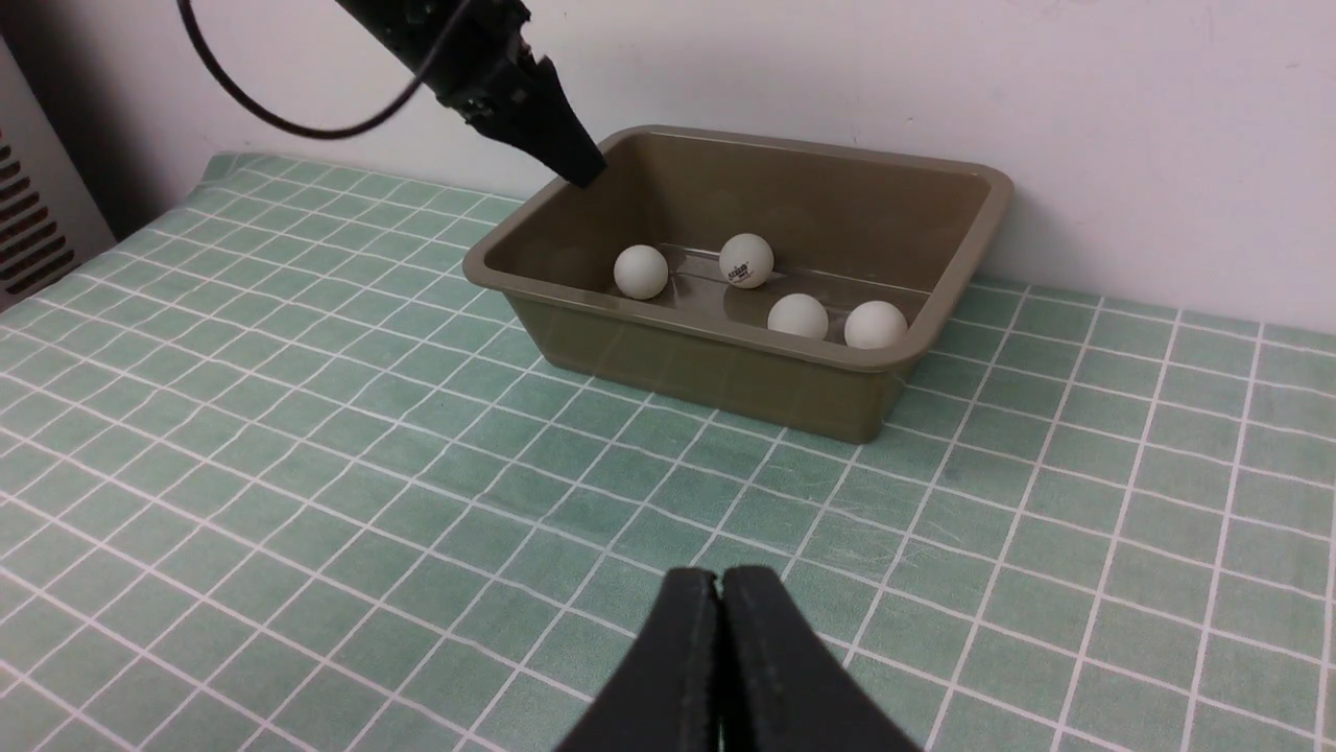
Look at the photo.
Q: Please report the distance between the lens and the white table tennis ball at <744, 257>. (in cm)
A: 69.5 centimetres
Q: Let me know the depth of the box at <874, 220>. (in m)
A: 0.680 metres
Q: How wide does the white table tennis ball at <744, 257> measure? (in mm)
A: 40 millimetres
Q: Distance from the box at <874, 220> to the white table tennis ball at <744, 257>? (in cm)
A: 9.6 centimetres
